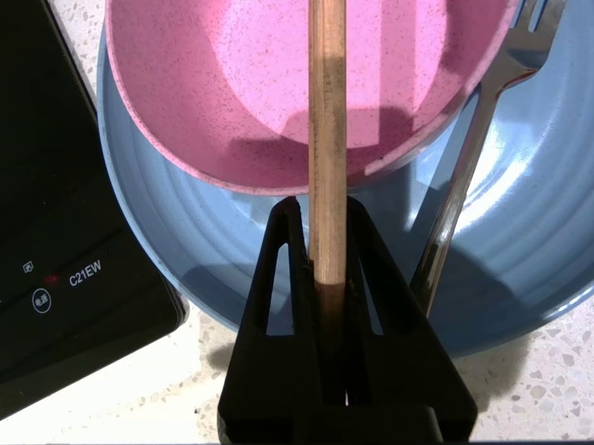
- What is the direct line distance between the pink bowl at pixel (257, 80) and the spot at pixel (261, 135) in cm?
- My estimate is 2.4 cm.
